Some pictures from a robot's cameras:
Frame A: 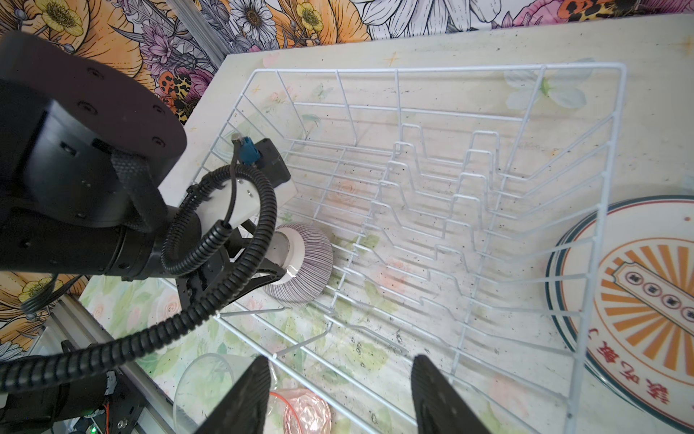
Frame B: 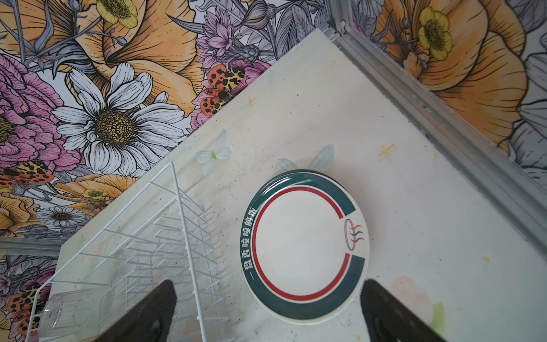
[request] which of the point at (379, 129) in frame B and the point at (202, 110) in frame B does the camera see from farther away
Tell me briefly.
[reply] The point at (202, 110) in frame B.
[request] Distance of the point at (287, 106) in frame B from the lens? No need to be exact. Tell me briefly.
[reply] Approximately 39 centimetres.
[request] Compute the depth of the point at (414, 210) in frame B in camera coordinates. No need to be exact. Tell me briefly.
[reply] Roughly 23 centimetres from the viewpoint.
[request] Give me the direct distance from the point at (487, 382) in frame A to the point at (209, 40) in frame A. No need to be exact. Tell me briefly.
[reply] Roughly 96 centimetres in a straight line.
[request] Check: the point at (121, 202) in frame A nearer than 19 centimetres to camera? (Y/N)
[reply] Y
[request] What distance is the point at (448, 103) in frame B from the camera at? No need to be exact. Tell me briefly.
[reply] The depth is 29 centimetres.
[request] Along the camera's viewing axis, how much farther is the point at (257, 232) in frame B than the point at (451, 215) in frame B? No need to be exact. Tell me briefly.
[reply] 8 centimetres.
